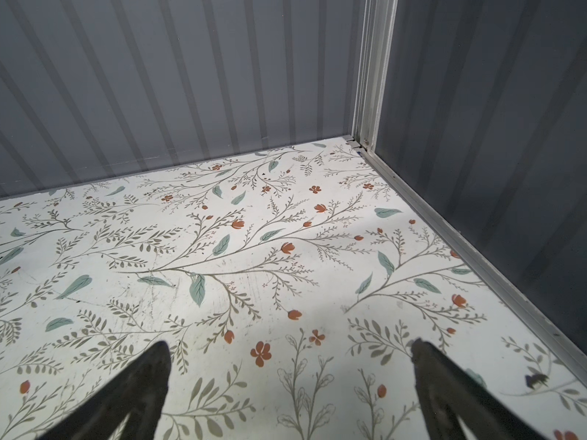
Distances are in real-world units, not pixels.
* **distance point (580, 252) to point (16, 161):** 71.3 cm
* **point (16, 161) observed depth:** 39.0 cm
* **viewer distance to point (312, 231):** 29.2 cm
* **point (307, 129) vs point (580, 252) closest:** point (580, 252)
